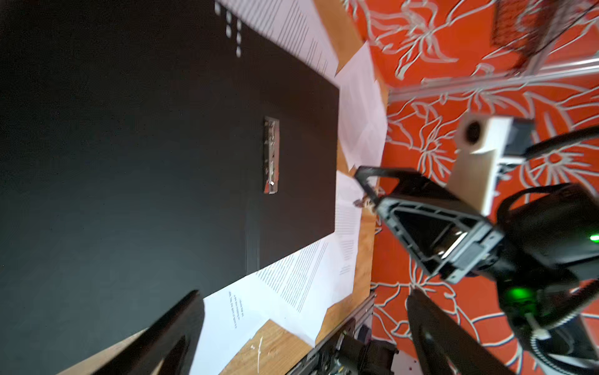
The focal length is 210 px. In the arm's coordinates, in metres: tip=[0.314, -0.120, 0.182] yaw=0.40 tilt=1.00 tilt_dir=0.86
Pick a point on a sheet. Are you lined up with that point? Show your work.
Sheet: at (288, 22)
Spot straight below the gripper: (150, 233)
Error right in the image: about 0.193 m
Error up in the image: about 0.261 m
Image right, in the arm's axes = (cos(yaw), sin(yaw)) = (cos(0.40), sin(0.40)) = (0.921, 0.389)
Image up, in the arm's axes = (-sin(yaw), cos(yaw)) = (-0.389, 0.921)
Move = error right * image right + error up * image up = 0.193 * (0.921, 0.389) + 0.261 * (-0.389, 0.921) = (0.076, 0.315) m
Target = tip + move = (0.314, -0.120) + (0.076, 0.315) = (0.390, 0.195) m
Length of the move = sqrt(0.076^2 + 0.315^2) = 0.324 m
Lined up (within 0.02 m)? 0.324 >= 0.02, so no
